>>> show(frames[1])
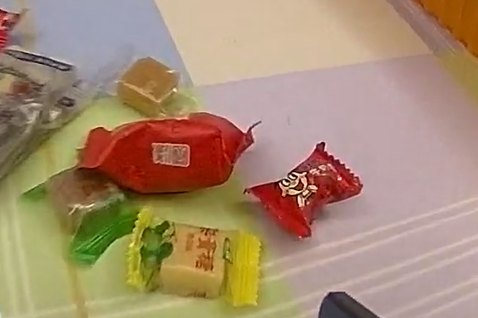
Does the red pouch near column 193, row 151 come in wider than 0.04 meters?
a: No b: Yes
a

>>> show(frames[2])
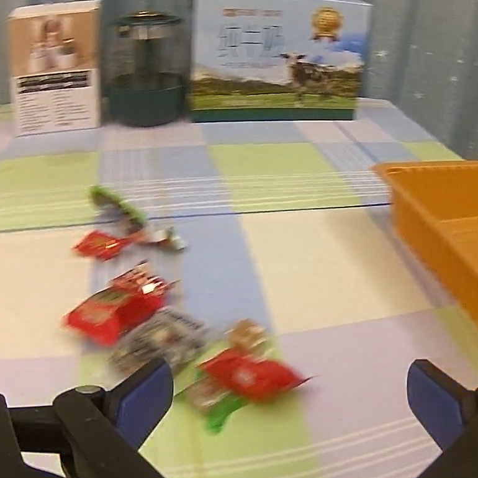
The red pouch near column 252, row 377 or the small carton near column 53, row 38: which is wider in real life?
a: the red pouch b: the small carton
b

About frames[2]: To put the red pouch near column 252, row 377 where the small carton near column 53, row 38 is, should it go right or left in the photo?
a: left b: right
a

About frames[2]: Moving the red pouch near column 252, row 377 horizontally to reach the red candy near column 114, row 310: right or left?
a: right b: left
b

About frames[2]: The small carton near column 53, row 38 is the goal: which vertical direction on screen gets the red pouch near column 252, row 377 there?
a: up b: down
a

